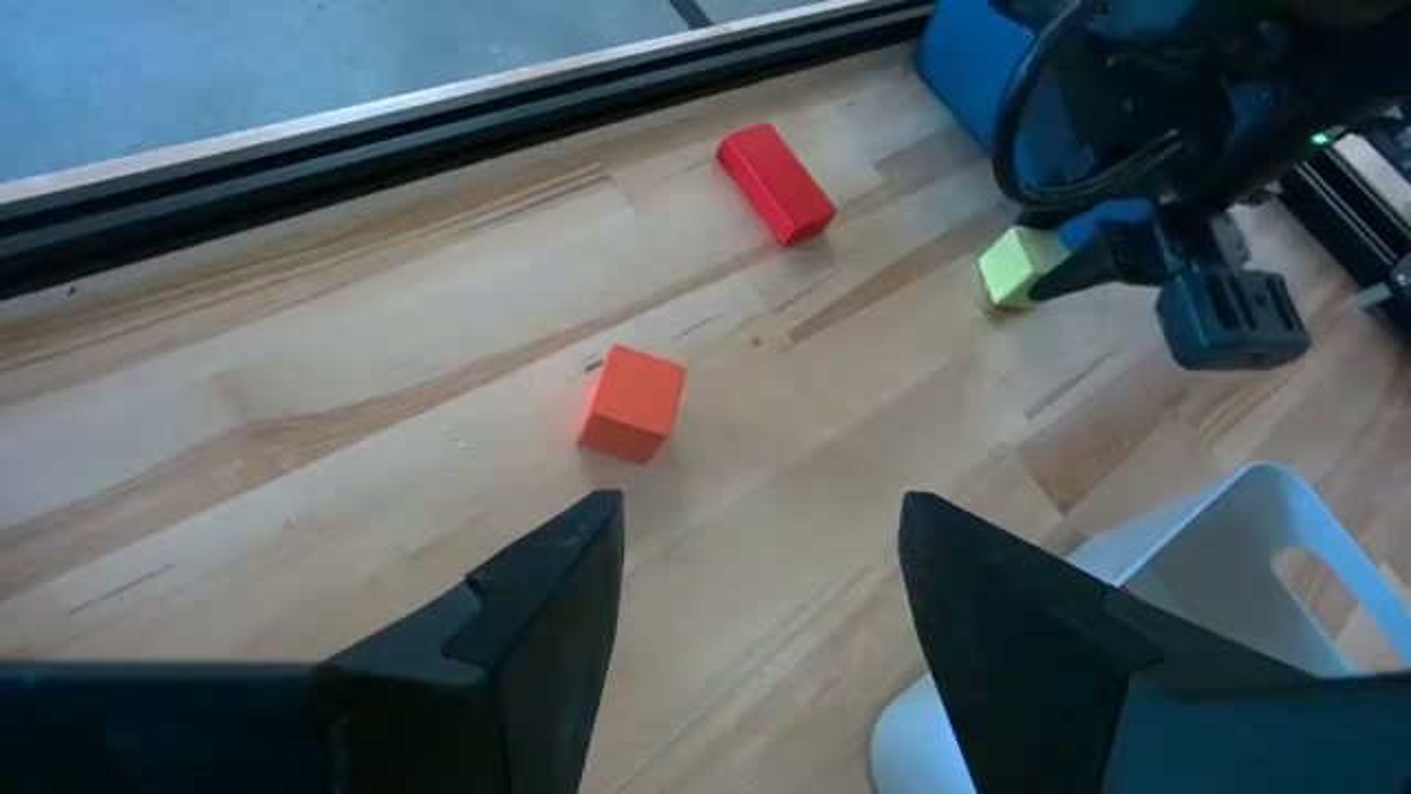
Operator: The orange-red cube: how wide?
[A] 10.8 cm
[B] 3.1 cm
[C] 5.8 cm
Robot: B
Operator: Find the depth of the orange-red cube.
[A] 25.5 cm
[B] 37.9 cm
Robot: A
